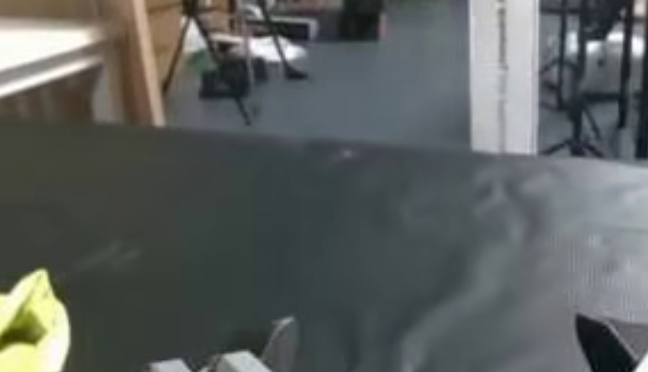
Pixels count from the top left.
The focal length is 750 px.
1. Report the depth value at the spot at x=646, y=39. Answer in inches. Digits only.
80.9
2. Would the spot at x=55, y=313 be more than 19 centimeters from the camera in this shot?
Yes.
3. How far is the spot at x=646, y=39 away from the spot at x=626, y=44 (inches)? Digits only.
39.1
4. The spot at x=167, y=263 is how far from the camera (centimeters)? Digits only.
47.3
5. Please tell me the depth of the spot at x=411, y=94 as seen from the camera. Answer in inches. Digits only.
153.2
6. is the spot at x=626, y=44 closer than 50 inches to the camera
No.
